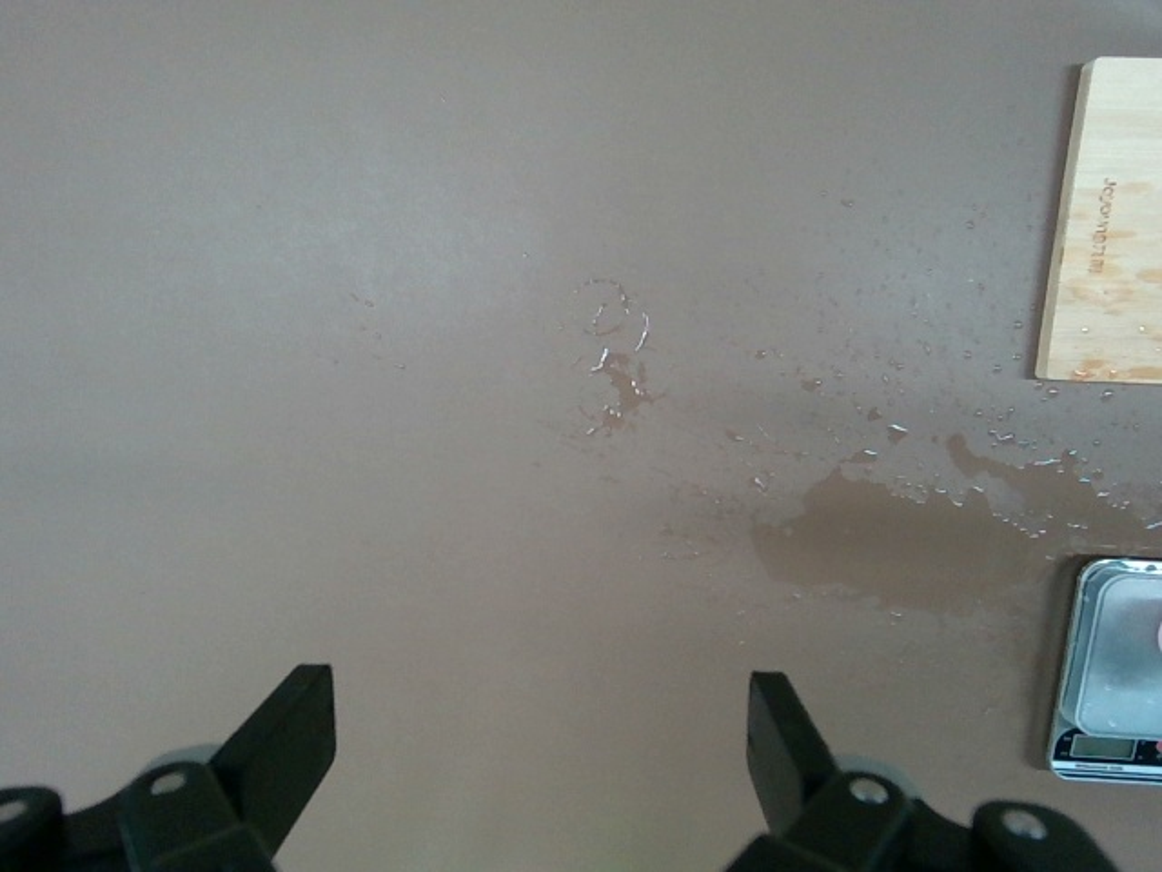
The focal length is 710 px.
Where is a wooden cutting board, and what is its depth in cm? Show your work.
Location: (1102, 300)
Edge pixels: (1098, 60), (1098, 380)
Span in the image = 380 - 60 = 320 px
Actual span: about 23.8 cm
Distance = focal length * actual span / span in the image = 710 * 23.8 / 320 = 52.8 cm
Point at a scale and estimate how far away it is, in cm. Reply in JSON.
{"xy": [1108, 716], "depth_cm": 58.2}
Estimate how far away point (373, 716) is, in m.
0.639
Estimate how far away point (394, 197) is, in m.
0.558
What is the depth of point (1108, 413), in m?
0.575
